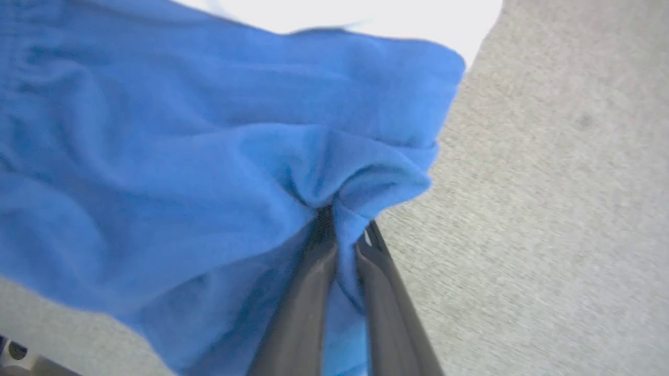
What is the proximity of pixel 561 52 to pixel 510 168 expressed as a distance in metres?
0.067

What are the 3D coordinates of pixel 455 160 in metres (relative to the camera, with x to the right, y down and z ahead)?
(0.055, -0.012, 0.117)

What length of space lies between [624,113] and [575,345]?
0.414ft

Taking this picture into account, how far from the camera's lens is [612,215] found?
128 mm

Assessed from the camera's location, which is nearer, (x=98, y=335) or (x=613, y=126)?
(x=98, y=335)

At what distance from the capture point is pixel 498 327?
4.86 inches

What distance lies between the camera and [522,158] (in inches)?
4.76

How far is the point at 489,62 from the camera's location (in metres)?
0.119

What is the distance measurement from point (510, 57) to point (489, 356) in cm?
14.5

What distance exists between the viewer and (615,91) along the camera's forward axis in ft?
0.426

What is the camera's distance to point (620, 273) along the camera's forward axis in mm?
129

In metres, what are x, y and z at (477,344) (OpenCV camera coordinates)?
(0.069, 0.076, 0.123)

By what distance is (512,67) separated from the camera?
121 mm

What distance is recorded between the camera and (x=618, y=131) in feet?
0.423

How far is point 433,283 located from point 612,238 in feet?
0.331
